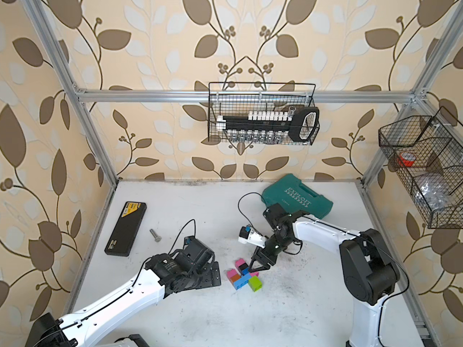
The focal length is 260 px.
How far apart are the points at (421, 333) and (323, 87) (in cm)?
86.0
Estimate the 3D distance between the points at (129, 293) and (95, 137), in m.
0.79
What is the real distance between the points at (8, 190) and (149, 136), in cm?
53.5
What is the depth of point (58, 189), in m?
0.87
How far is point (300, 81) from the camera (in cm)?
91.7
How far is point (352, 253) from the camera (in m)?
0.53
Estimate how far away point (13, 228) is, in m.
0.70
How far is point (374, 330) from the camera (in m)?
0.60
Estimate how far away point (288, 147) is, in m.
1.12
